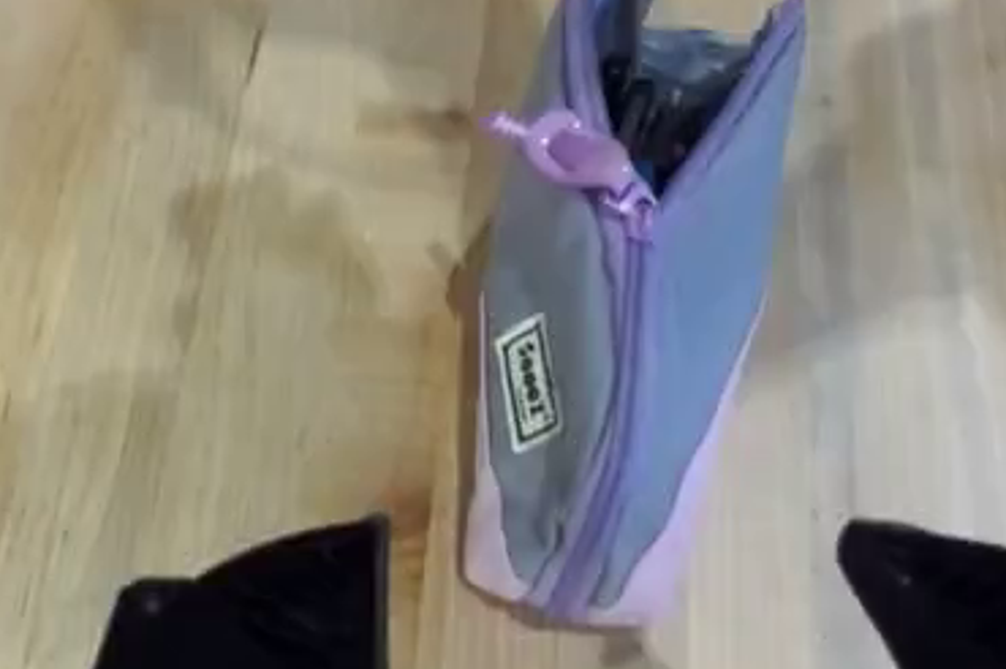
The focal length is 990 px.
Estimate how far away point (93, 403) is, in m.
0.336
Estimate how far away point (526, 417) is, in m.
0.298
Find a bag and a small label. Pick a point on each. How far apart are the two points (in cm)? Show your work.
Bag: at (623, 289), depth ≈ 26.8 cm
Small label: at (526, 363), depth ≈ 29.9 cm
Gap across the image ≈ 2.8 cm
Depth gap = 29.9 − 26.8 = 3.1 cm
Straight-line distance = √(gap across the image² + depth gap²) = √(2.8² + 3.1²) = 4.2 cm
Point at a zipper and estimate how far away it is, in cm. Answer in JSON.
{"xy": [575, 150], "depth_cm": 27.0}
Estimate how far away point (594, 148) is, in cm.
26.7
